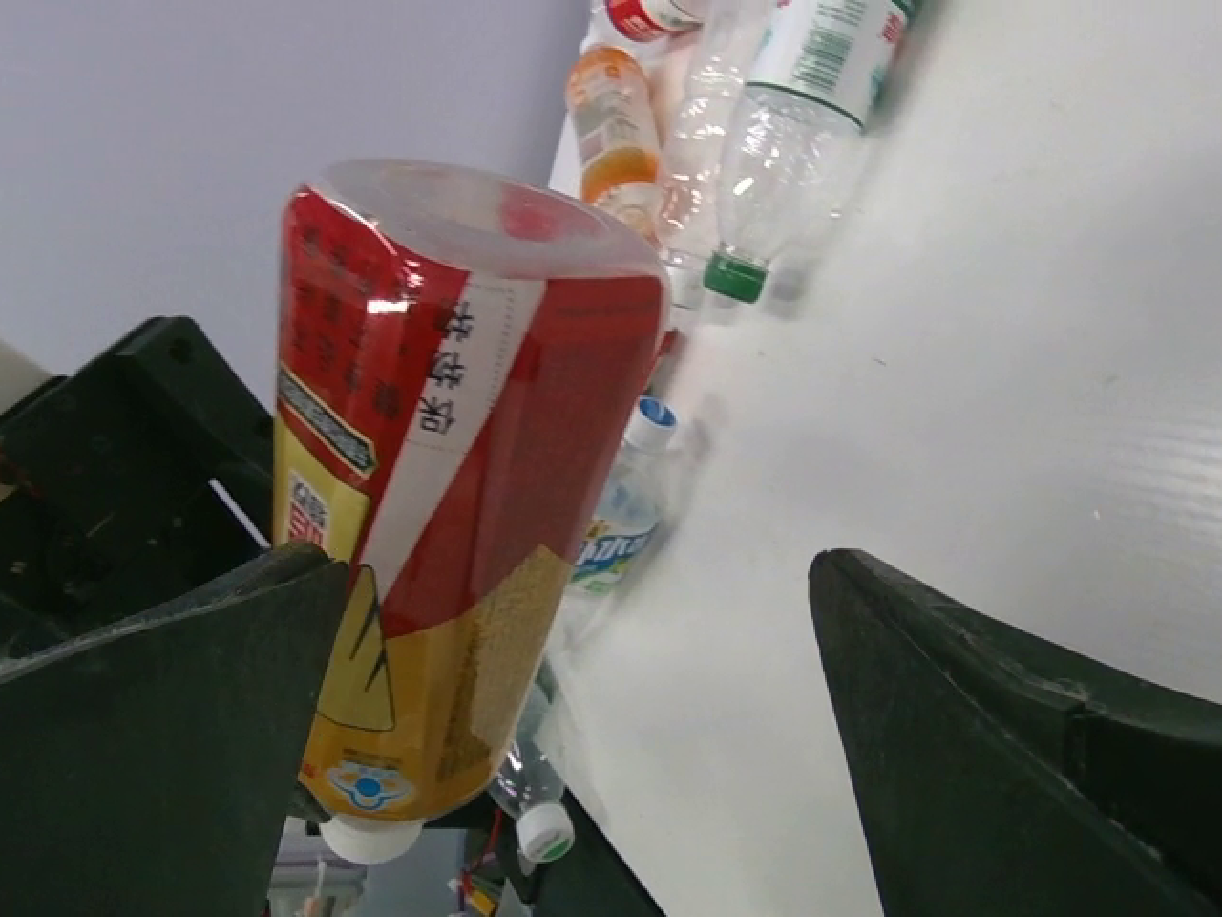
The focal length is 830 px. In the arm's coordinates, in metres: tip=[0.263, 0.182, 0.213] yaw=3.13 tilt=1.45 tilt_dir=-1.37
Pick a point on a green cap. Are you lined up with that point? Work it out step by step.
Green cap: pixel (737, 277)
Spot straight below the gripper: (1198, 669)
Offset right in the picture ≈ -0.139 m
Offset up in the picture ≈ 0.220 m
Picture right, in the arm's axes = (cos(yaw), sin(yaw)) = (cos(3.13), sin(3.13)) = (-1.000, 0.012)
Picture up, in the arm's axes = (-sin(yaw), cos(yaw)) = (-0.012, -1.000)
Move = offset right × picture right + offset up × picture up = -0.139 × (-1.000, 0.012) + 0.220 × (-0.012, -1.000) = (0.136, -0.222) m
New position = tip + move = (0.263, 0.182) + (0.136, -0.222) = (0.399, -0.040) m
Length of the move = √(0.136² + (-0.222)²) = 0.260 m
Lined up (within 0.02 m)? 0.260 ≥ 0.02, so no
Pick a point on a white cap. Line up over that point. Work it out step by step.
White cap: pixel (365, 841)
Spot straight below the gripper: (1198, 669)
Offset right in the picture ≈ -0.106 m
Offset up in the picture ≈ -0.046 m
Picture right, in the arm's axes = (cos(yaw), sin(yaw)) = (cos(3.13), sin(3.13)) = (-1.000, 0.012)
Picture up, in the arm's axes = (-sin(yaw), cos(yaw)) = (-0.012, -1.000)
Move = offset right × picture right + offset up × picture up = -0.106 × (-1.000, 0.012) + (-0.046) × (-0.012, -1.000) = (0.107, 0.045) m
New position = tip + move = (0.263, 0.182) + (0.107, 0.045) = (0.370, 0.227) m
Length of the move = √(0.107² + 0.045²) = 0.116 m
Already lined up (within 0.02 m)? 0.116 ≥ 0.02, so no
